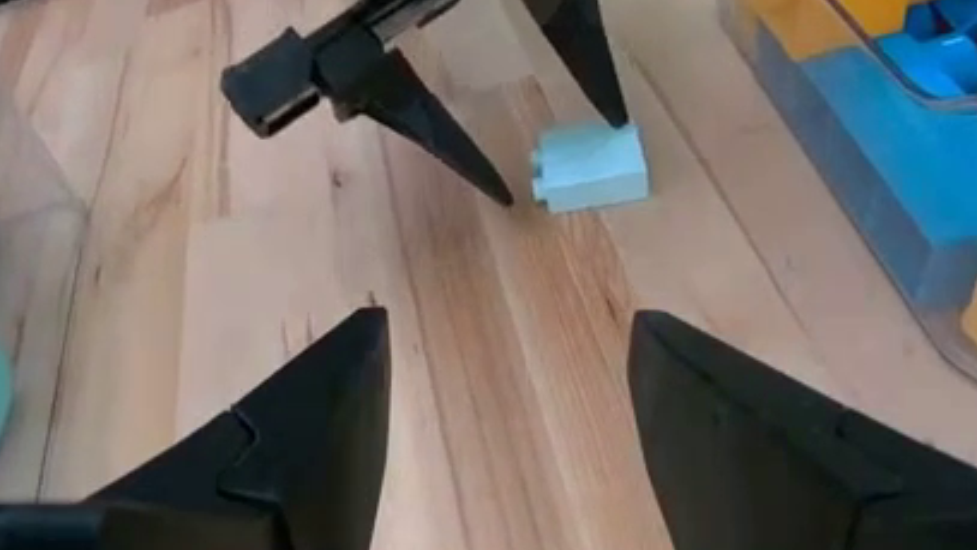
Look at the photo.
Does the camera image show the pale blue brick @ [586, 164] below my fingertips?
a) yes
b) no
b
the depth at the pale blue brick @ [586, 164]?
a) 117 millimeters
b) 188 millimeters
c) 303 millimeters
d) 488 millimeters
c
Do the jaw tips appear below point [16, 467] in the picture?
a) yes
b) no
b
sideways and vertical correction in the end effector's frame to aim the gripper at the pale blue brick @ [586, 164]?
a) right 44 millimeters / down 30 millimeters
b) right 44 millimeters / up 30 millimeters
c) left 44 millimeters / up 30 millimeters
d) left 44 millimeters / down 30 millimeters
a
